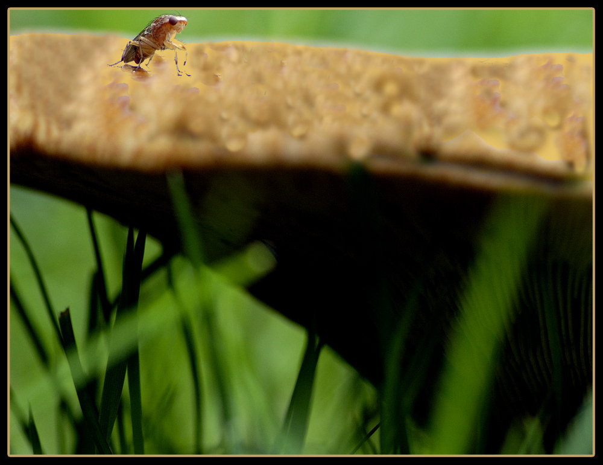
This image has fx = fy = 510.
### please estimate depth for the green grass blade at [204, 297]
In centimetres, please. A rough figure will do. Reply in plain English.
Looks like 4 centimetres.

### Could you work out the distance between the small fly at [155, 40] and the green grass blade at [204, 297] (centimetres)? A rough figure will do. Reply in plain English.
roughly 2 centimetres

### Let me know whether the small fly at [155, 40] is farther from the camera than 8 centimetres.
No

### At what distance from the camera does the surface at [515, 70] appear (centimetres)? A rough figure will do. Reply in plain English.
Looks like 3 centimetres.

